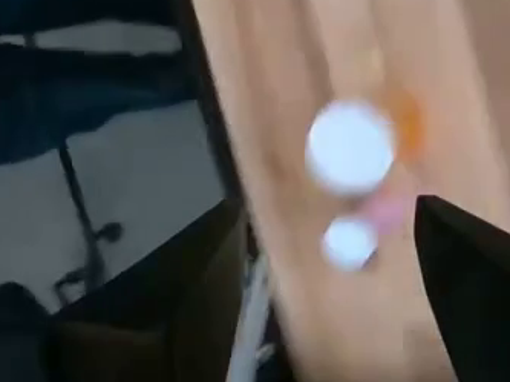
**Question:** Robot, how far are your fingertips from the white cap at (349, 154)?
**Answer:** 5.7 in from the fingertips.

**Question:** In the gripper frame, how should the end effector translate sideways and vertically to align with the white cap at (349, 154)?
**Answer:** Move the gripper 0.7 in to the right and 1.7 in down.

